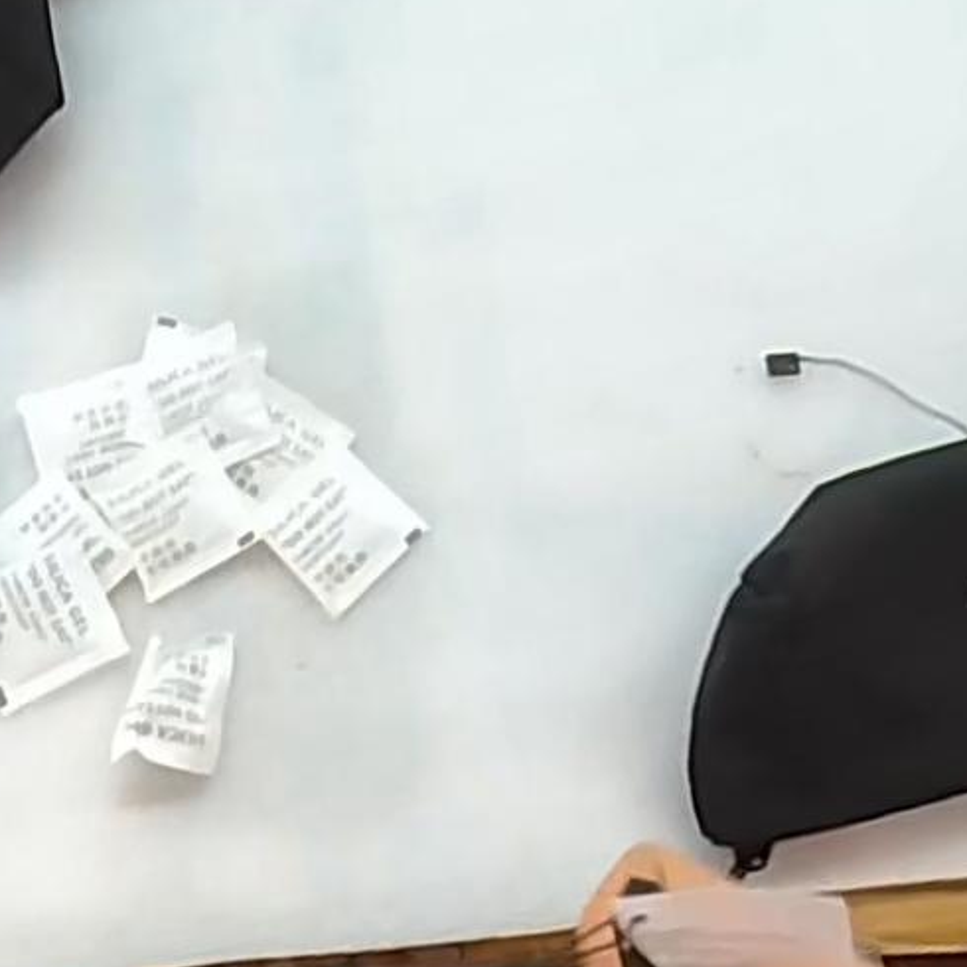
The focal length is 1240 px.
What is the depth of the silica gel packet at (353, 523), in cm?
38.3
